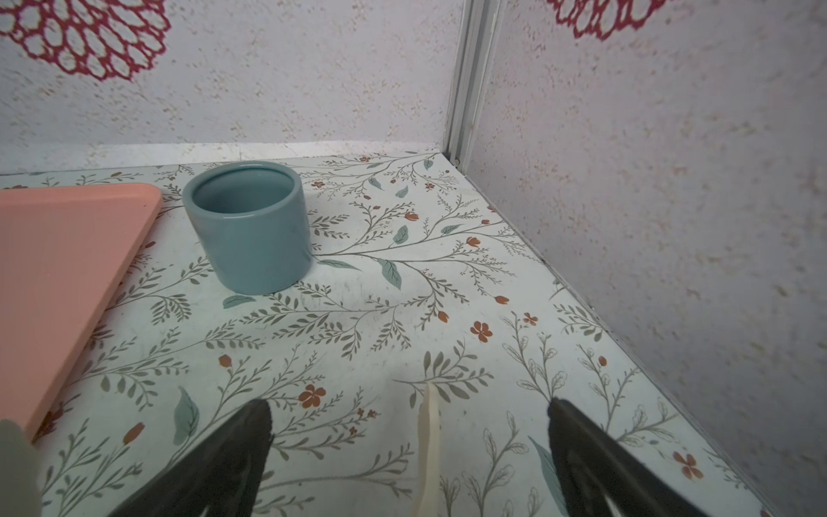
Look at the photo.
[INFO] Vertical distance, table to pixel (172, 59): 9.8 centimetres
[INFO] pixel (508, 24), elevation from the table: 16.4 centimetres
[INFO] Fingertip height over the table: 8.5 centimetres
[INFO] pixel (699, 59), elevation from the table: 16.8 centimetres
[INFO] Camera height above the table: 18.4 centimetres
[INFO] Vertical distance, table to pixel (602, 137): 9.9 centimetres
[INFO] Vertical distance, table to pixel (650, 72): 15.4 centimetres
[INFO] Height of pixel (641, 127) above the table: 11.8 centimetres
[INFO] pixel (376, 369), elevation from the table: 0.0 centimetres
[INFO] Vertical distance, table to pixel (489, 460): 0.0 centimetres
